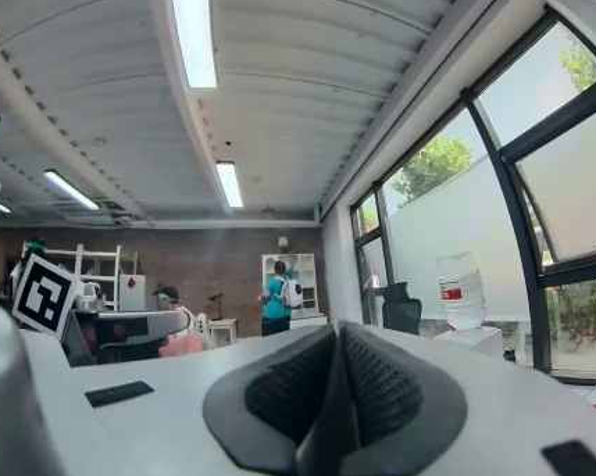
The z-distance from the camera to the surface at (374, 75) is 1.57 metres.
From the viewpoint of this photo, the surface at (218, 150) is 2.70 metres away.
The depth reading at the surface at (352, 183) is 3.18 metres.
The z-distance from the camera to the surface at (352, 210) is 3.98 metres.
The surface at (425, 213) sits 2.02 metres from the camera.
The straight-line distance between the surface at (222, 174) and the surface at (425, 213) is 2.48 metres.
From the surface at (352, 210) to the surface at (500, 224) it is 2.90 metres.
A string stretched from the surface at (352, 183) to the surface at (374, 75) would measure 1.76 metres.
